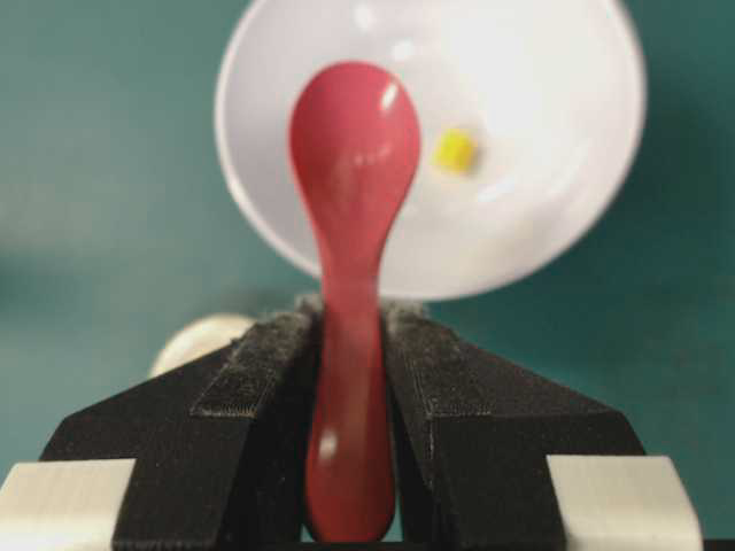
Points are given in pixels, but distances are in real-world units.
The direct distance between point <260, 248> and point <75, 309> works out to 4 in.
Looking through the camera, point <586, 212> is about 11 in away.
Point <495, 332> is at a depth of 12 in.
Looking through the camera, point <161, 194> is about 14 in away.
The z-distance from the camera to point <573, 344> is 12 in.
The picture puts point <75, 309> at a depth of 14 in.
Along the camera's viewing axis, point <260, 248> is 14 in out.
